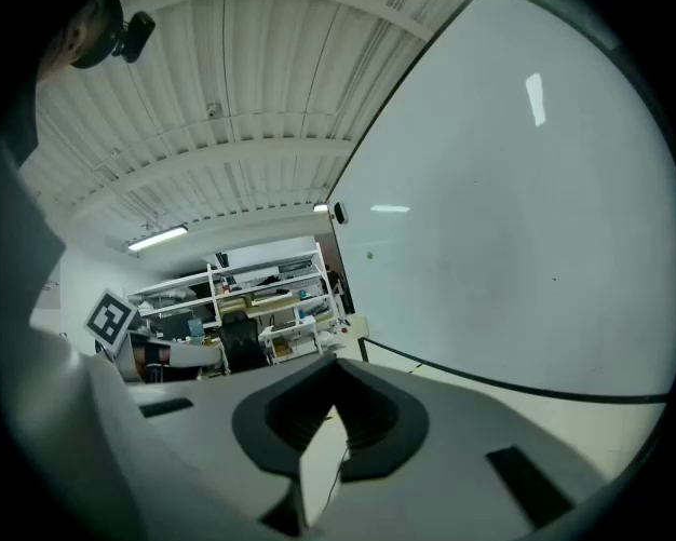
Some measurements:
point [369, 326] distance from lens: 0.8 meters.
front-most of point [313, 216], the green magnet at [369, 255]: The green magnet at [369, 255].
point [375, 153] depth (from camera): 0.5 meters.
